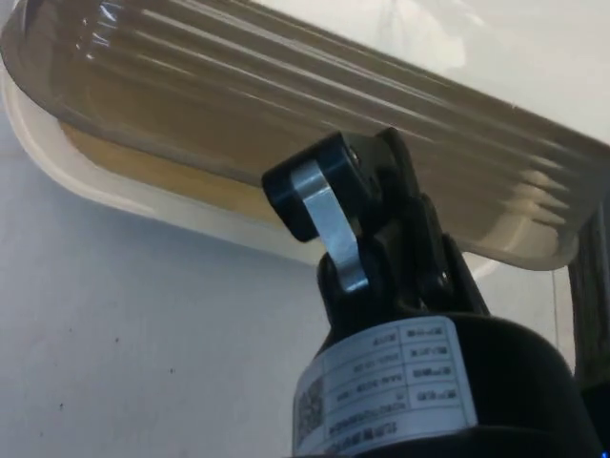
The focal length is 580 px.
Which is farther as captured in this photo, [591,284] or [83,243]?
[591,284]

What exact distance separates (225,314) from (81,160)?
235 mm

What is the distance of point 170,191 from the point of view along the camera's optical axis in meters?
0.353

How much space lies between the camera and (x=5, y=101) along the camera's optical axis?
31.5 cm

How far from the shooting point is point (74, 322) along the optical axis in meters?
0.506

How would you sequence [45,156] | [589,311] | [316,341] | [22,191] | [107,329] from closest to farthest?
[45,156]
[22,191]
[107,329]
[316,341]
[589,311]

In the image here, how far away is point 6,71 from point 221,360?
1.040ft

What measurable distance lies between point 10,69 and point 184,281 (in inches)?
9.61

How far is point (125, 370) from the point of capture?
1.730 feet

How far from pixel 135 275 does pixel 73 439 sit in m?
0.168

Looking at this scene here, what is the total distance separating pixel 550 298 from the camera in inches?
23.29

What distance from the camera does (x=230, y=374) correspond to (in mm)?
549

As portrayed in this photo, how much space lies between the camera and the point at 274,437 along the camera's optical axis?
57.6 centimetres

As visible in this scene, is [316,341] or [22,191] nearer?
[22,191]

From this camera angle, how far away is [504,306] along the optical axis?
584mm

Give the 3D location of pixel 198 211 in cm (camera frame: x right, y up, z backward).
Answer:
(-6.7, 1.7, -35.7)

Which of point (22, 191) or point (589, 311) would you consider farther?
point (589, 311)

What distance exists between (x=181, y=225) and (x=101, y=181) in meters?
0.052

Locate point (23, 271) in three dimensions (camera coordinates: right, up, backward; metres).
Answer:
(-0.236, -0.027, -0.486)

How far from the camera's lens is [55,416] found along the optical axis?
52.7 cm

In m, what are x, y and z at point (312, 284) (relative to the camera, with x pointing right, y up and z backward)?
(0.005, -0.043, -0.540)

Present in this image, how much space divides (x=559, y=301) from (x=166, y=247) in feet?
1.288

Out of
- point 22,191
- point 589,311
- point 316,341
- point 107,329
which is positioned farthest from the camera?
point 589,311
